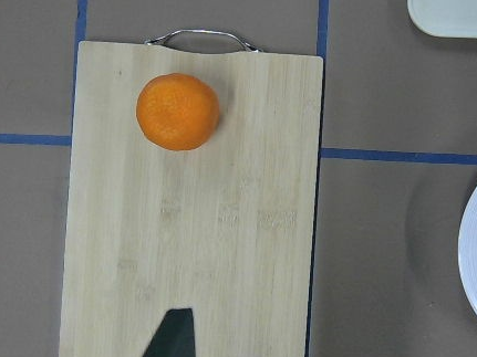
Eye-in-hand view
The span of the orange near column 178, row 111 from edge to edge is 7.3 centimetres.
In camera coordinates, the orange near column 178, row 111 has a depth of 44.2 centimetres.
